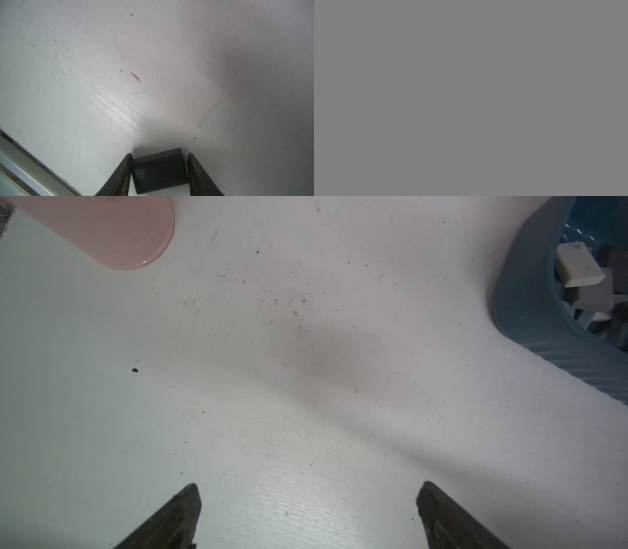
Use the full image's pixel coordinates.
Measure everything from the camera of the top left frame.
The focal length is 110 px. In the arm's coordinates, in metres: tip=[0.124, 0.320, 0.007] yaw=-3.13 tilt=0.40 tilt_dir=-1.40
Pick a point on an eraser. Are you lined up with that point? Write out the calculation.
Eraser: pixel (159, 171)
Going straight down, the gripper lands at: (158, 160)
Error right in the picture ≈ 0.002 m
Error up in the picture ≈ -0.001 m
Picture right, in the arm's axes = (cos(yaw), sin(yaw)) = (cos(-3.13), sin(-3.13)) = (-1.000, -0.012)
Picture up, in the arm's axes = (-sin(yaw), cos(yaw)) = (0.012, -1.000)
Move = error right · picture right + error up · picture up = 0.002 · (-1.000, -0.012) + (-0.001) · (0.012, -1.000) = (-0.002, 0.001) m
Target = tip + move = (0.124, 0.320) + (-0.002, 0.001) = (0.122, 0.321) m
Distance to move = √((-0.002)² + 0.001²) = 0.002 m
Lined up (within 0.02 m)? 0.002 < 0.02, so yes
